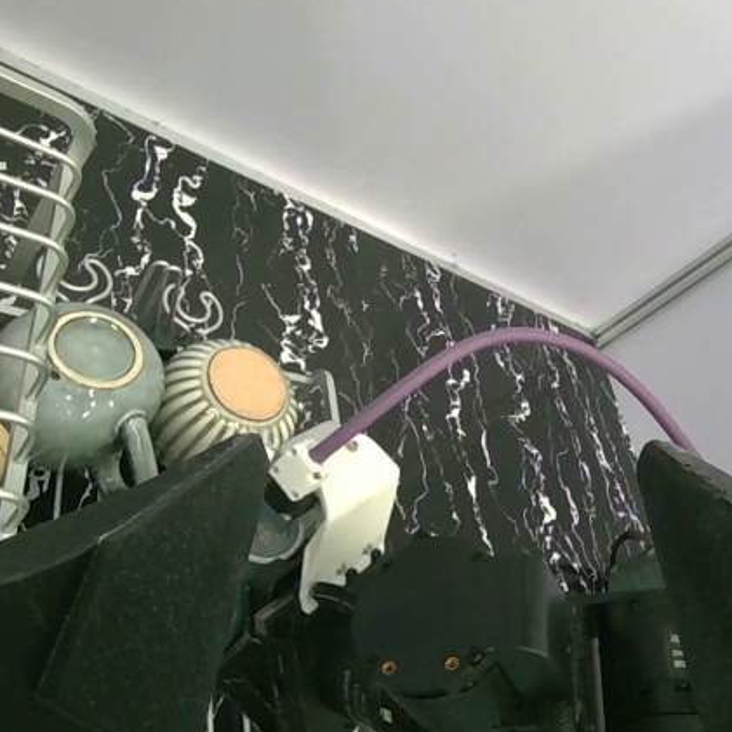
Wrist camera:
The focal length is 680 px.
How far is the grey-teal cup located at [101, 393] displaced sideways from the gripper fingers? left 0.206m
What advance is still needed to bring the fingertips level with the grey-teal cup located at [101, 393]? around 0.159m
